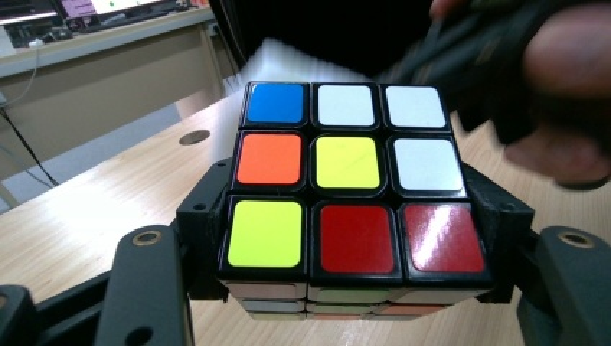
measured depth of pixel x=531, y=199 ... 27.2 cm
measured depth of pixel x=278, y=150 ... 8.2 cm
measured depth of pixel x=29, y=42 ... 130.1 cm
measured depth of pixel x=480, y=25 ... 14.3 cm
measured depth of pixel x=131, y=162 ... 44.8 cm
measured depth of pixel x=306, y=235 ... 7.0 cm
